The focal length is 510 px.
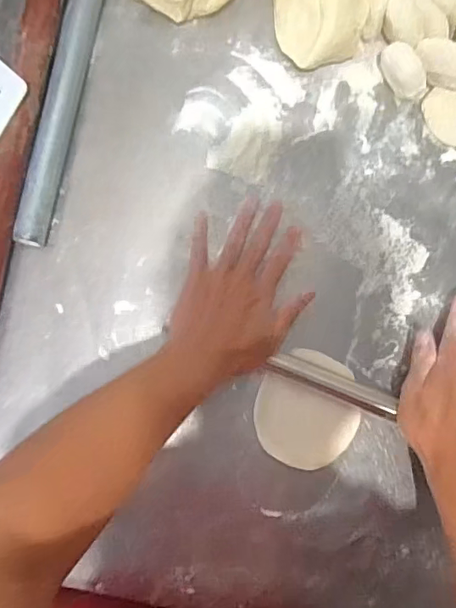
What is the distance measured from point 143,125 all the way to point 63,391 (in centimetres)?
25.7

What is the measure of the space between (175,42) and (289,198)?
184 mm

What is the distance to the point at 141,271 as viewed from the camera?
47.7 centimetres

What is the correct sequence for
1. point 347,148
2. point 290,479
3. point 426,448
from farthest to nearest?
point 347,148
point 290,479
point 426,448

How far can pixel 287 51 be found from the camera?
50.0cm

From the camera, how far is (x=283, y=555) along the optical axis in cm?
45.2

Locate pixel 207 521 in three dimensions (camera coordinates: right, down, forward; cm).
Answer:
(-1.9, 20.0, 45.3)

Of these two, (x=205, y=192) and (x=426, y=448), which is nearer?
(x=426, y=448)

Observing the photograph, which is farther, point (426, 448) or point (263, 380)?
point (263, 380)

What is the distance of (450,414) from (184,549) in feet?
0.87

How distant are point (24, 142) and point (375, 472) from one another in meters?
0.44

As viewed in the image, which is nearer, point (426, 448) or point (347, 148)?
point (426, 448)

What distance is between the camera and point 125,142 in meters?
0.49

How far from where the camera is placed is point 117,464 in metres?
0.31

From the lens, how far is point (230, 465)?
46.2cm

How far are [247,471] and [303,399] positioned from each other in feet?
0.28

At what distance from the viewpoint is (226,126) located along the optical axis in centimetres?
49.6

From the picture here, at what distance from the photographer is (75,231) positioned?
0.48m

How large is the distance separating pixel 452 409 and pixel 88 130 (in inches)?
16.17

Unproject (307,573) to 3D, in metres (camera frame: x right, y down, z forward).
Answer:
(0.074, 0.251, 0.450)

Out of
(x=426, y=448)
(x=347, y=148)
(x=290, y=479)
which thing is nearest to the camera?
(x=426, y=448)

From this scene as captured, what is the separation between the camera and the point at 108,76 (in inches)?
19.43

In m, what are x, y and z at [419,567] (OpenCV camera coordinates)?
(0.180, 0.248, 0.451)
